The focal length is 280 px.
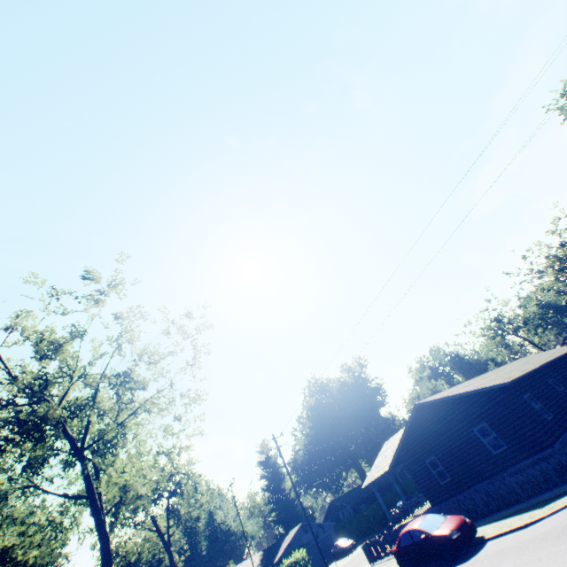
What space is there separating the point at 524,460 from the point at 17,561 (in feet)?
226

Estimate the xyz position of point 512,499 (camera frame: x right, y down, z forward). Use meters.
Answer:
(11.88, 11.19, 14.71)

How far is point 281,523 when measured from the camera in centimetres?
5919

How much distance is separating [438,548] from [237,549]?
253 feet

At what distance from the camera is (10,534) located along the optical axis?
46.2 metres

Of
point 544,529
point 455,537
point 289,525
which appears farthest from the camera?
point 289,525

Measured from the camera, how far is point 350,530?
161 feet

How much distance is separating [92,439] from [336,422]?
61.5 m

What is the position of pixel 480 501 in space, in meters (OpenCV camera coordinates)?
(11.08, 12.28, 15.94)

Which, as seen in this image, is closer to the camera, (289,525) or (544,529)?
(544,529)

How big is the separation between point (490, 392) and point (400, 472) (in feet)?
177

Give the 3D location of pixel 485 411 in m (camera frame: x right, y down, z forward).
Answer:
(12.85, 8.16, 18.08)

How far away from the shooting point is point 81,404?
49.0ft

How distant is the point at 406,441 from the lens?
74.5 ft

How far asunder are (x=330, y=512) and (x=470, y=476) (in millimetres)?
52542

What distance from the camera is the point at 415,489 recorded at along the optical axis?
4581cm

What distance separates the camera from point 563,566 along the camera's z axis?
25.1 ft

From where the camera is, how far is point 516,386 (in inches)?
739

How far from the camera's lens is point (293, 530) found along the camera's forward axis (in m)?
45.1

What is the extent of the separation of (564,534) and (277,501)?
6709cm

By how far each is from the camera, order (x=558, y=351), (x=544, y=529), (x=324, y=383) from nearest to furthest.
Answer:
(x=544, y=529), (x=558, y=351), (x=324, y=383)

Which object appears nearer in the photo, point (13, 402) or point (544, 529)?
point (544, 529)

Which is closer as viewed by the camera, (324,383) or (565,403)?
(565,403)
